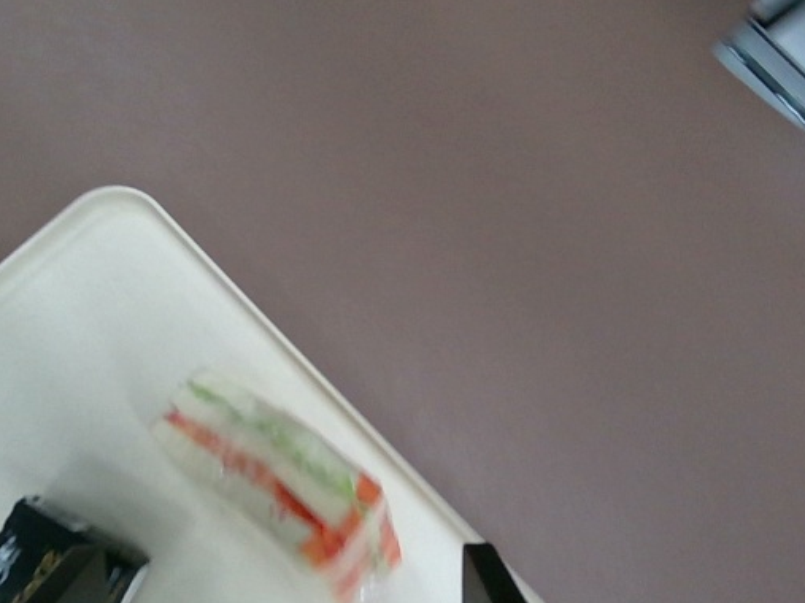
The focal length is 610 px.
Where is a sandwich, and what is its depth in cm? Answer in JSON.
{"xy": [281, 487], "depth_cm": 25.6}
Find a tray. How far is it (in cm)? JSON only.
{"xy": [3, 405], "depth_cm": 34.6}
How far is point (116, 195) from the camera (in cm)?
37.0
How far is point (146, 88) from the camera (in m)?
0.389
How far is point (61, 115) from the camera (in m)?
0.385
